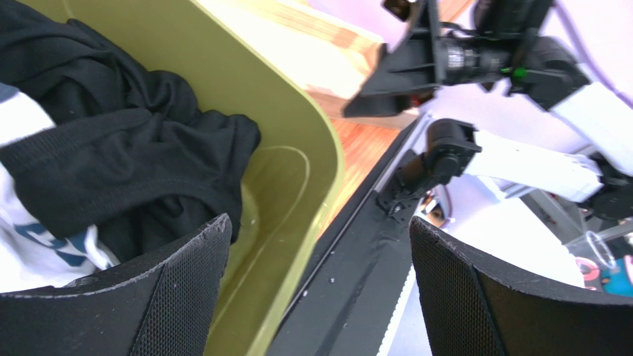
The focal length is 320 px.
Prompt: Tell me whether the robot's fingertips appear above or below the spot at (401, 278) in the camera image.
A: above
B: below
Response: A

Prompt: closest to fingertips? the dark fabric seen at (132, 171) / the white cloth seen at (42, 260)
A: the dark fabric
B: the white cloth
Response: A

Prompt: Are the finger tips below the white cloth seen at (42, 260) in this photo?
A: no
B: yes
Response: A

